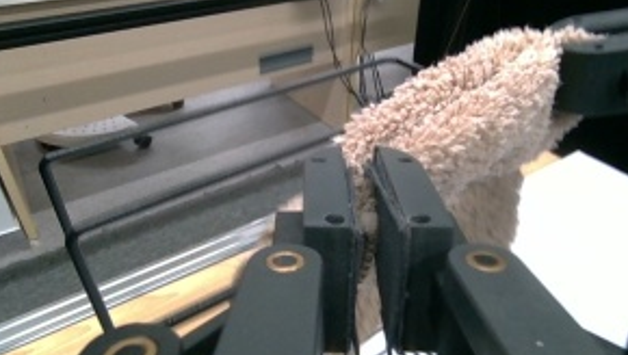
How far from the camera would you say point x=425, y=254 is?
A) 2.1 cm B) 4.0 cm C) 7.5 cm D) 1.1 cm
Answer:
C
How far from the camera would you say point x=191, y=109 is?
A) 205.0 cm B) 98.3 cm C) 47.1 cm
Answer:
A
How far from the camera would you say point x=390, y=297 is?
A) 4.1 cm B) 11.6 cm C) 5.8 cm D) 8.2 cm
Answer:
D
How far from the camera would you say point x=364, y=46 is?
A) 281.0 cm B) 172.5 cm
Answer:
B
